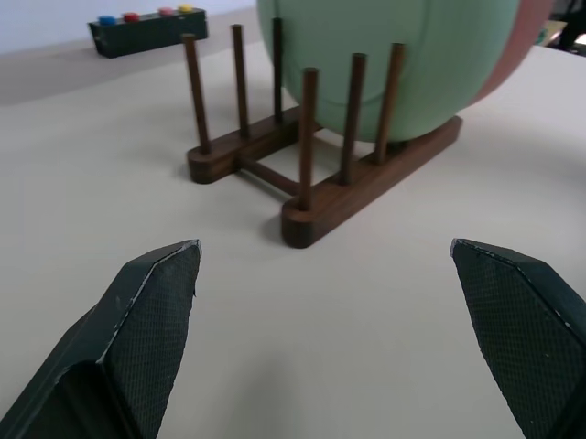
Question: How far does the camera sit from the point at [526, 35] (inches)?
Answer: It's about 9.1 in away.

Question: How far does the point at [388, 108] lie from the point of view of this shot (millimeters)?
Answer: Depth: 231 mm.

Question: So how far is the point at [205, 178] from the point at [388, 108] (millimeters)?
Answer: About 137 mm apart.

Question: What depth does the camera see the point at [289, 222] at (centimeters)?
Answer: I'd say 21.3 cm.

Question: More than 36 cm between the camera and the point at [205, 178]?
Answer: nope

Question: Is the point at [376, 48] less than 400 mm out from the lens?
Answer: yep

